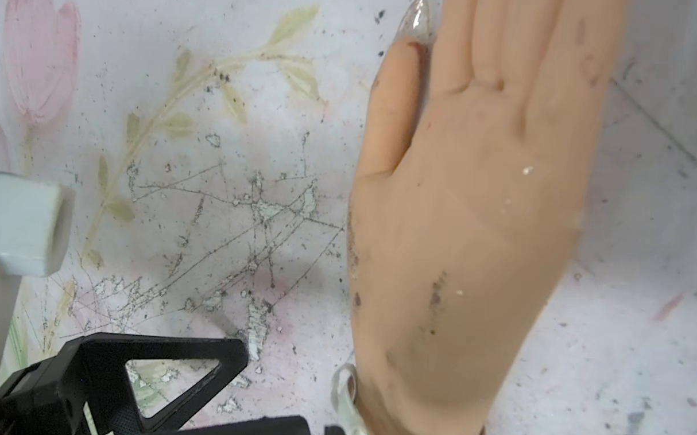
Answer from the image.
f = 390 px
Query: Is the spot at pixel column 163, row 300 more distant from the camera than 10 cm? Reply YES or NO.
Result: YES
Query: Guess how far the spot at pixel column 654, row 32 is from the lens. (Unit: centimeters)
Result: 12.8 cm
Query: Guess how far the spot at pixel column 53, row 92 is from the lens. (Unit: centimeters)
Result: 27.1 cm
